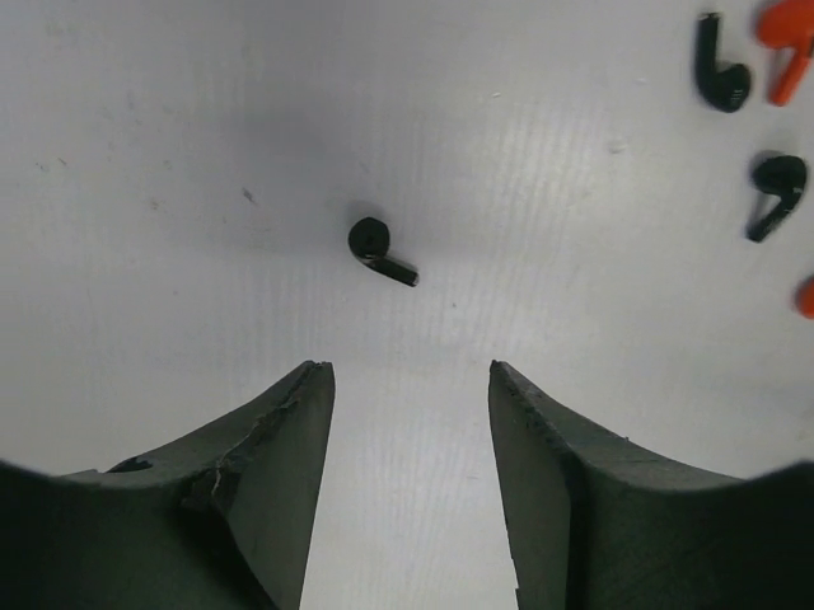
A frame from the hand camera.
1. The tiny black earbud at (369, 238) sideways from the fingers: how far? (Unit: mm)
15mm left
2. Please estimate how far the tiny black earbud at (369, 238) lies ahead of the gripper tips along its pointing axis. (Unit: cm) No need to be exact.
6cm
